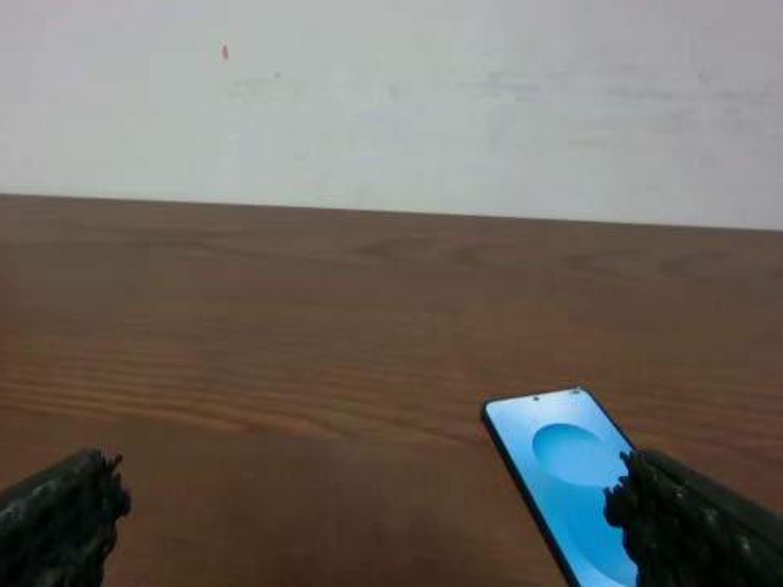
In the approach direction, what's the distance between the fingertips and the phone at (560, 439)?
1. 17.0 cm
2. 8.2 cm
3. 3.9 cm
1
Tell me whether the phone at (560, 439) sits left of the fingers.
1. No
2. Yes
1
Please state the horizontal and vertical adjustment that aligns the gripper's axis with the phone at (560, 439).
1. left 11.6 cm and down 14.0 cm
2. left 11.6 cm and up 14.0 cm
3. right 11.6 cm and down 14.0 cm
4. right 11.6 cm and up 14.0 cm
3
